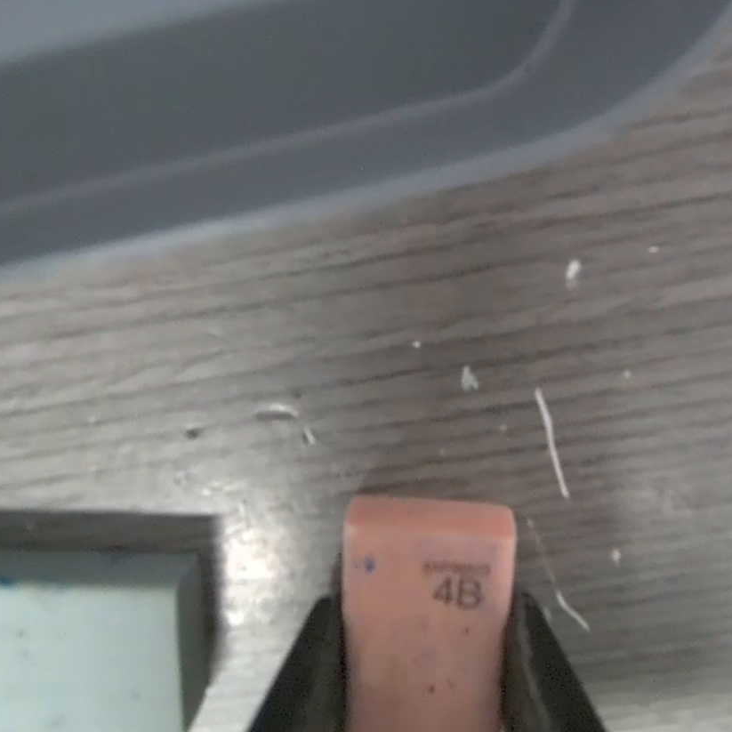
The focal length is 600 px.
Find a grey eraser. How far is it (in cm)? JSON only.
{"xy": [34, 641], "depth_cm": 8.9}
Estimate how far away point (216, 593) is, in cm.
9.7
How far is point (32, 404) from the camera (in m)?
0.09
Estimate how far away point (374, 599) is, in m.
0.08
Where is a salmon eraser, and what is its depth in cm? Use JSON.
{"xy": [431, 552], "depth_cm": 8.2}
